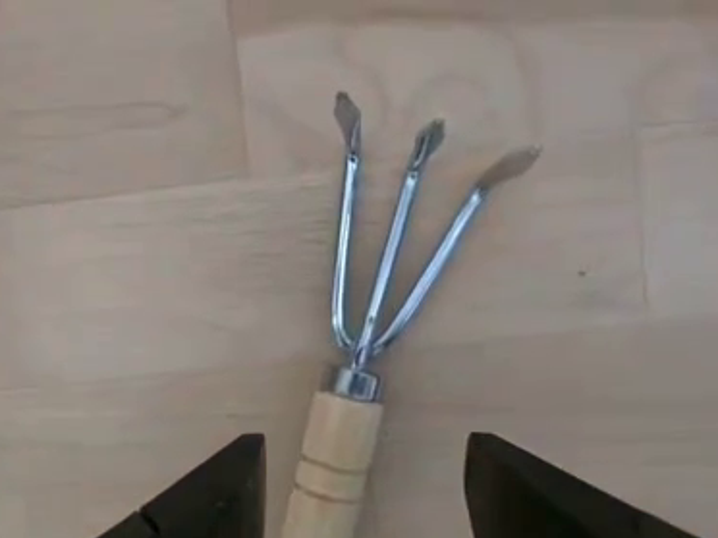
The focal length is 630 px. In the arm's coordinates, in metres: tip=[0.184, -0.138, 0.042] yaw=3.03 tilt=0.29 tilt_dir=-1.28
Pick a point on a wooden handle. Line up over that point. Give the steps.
Wooden handle: pixel (346, 417)
Where the gripper would land: (366, 407)
Error right in the image ≈ -0.005 m
Error up in the image ≈ -0.003 m
Image right, in the arm's axes = (cos(yaw), sin(yaw)) = (cos(3.03), sin(3.03)) = (-0.994, 0.111)
Image up, in the arm's axes = (-sin(yaw), cos(yaw)) = (-0.111, -0.994)
Move = error right × image right + error up × image up = -0.005 × (-0.994, 0.111) + (-0.003) × (-0.111, -0.994) = (0.005, 0.002) m
Target = tip + move = (0.184, -0.138) + (0.005, 0.002) = (0.189, -0.136) m
Length of the move = √(0.005² + 0.002²) = 0.005 m
Already lined up (within 0.02 m)? 0.005 < 0.02, so yes
